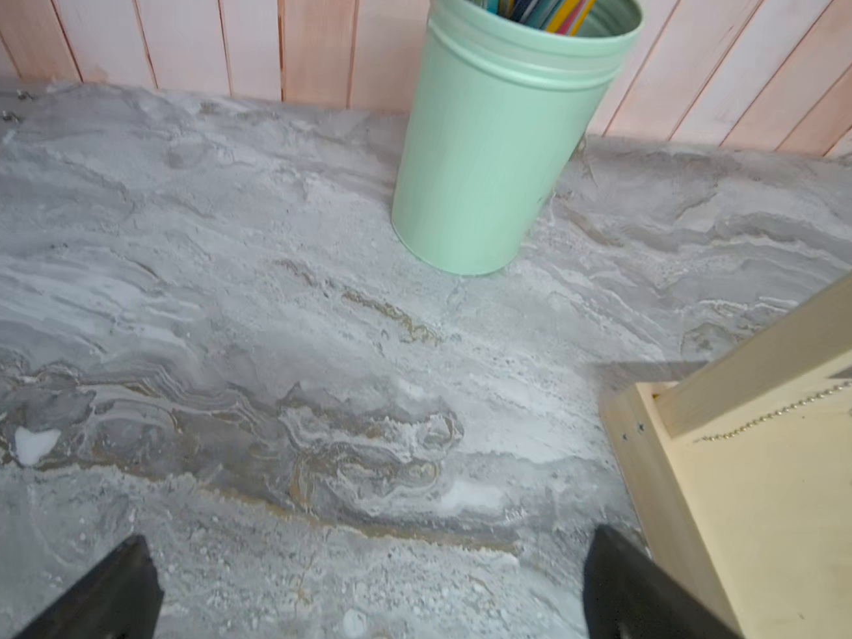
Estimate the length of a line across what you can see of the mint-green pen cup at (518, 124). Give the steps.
Physical size ≈ 9.6 cm
Endpoints: (412, 103), (582, 137)
Apparent size = √((582 − 412)² + (137 − 103)²) = 173 px
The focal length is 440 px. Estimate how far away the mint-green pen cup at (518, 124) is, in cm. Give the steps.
Depth = focal length × physical size ÷ apparent size = 440 × 9.6 ÷ 173 = 24.4 cm
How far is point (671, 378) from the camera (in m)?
0.290
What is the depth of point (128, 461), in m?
0.223
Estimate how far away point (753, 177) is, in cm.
42.7
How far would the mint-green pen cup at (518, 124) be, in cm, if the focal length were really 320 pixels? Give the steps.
Depth = focal length × physical size ÷ apparent size = 320 × 9.6 ÷ 173 = 17.8 cm
